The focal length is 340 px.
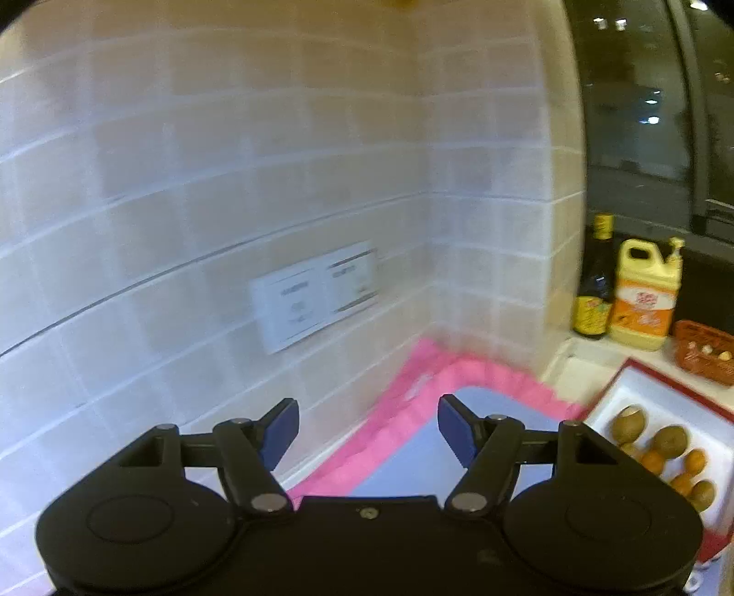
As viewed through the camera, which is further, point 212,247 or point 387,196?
point 387,196

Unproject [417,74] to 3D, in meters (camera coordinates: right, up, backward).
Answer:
(0.079, 0.368, -0.427)

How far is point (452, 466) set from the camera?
0.445 metres

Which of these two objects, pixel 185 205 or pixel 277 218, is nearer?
pixel 185 205

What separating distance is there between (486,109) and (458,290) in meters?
0.290

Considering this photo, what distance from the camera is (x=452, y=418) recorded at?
0.395 feet

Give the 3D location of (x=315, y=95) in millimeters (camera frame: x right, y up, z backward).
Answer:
(-57, 248, -328)

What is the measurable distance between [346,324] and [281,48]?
0.351 m

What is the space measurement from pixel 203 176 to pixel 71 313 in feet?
0.564

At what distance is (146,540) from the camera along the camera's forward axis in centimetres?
4.0

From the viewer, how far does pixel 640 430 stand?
363mm

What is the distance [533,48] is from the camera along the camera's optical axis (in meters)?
0.295

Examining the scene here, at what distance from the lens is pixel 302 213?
0.359 m

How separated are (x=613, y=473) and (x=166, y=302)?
32.6 cm

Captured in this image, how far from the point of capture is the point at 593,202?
1.900ft

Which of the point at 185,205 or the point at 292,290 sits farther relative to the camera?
the point at 292,290

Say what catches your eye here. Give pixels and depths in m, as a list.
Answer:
- pale tiled wall [230,184]: 0.291 m

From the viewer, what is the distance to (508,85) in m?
0.346
